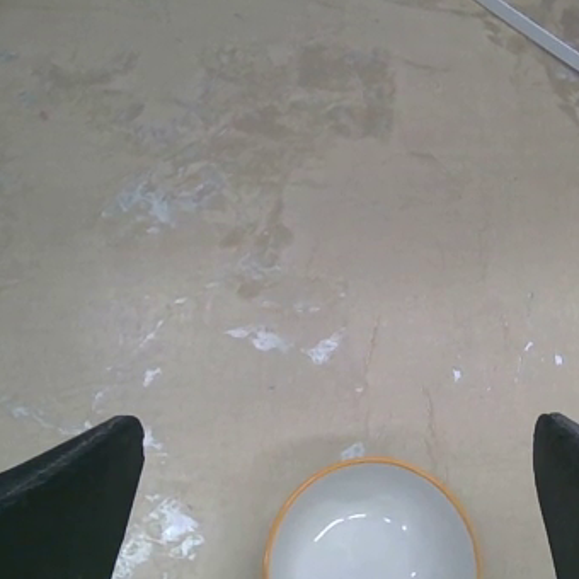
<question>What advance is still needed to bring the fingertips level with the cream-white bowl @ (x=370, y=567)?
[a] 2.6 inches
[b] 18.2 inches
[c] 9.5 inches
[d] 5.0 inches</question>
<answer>[a]</answer>
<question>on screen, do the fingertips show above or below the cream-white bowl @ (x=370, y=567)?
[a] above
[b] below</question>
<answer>[a]</answer>
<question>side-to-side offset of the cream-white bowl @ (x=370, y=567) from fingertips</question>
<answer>Right: 0.3 inches.</answer>
